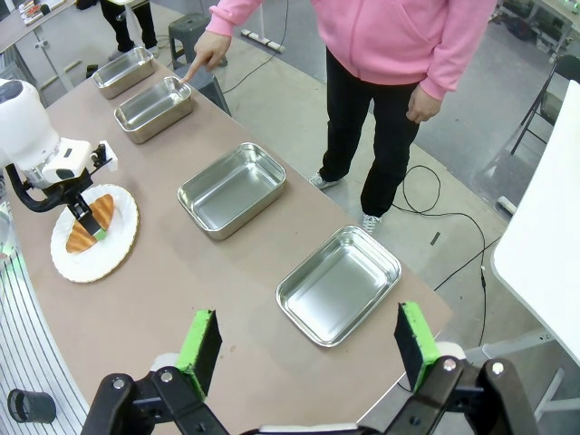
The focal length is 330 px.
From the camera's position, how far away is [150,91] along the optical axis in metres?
0.75

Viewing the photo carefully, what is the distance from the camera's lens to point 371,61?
2.581 feet

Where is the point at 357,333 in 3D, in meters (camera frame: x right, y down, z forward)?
(0.109, 0.178, 0.509)

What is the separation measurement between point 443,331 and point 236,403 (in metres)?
1.21

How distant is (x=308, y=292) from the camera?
543mm

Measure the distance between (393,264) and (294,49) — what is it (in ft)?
7.92

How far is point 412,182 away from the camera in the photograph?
5.737ft

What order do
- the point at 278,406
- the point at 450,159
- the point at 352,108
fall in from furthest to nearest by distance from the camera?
the point at 450,159 → the point at 352,108 → the point at 278,406

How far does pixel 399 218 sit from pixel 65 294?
4.936 ft

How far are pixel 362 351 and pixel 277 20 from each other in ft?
9.96

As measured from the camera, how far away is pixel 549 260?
1.824 ft

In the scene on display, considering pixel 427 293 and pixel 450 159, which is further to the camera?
pixel 450 159

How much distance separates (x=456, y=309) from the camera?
4.573 feet

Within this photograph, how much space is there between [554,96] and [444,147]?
0.94 m

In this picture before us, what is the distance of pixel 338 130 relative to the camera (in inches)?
51.65

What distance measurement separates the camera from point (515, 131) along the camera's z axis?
1939 millimetres

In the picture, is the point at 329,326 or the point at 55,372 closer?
the point at 329,326

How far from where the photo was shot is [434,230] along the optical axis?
5.240 feet

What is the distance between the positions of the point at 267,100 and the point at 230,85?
339 millimetres

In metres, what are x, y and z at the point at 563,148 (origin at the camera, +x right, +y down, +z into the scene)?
(0.812, -0.226, 0.715)

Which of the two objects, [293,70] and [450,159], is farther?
[293,70]

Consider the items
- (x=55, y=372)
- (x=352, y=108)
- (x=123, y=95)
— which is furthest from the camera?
(x=352, y=108)

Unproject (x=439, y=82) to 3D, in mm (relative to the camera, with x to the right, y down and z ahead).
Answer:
(383, -367, 734)
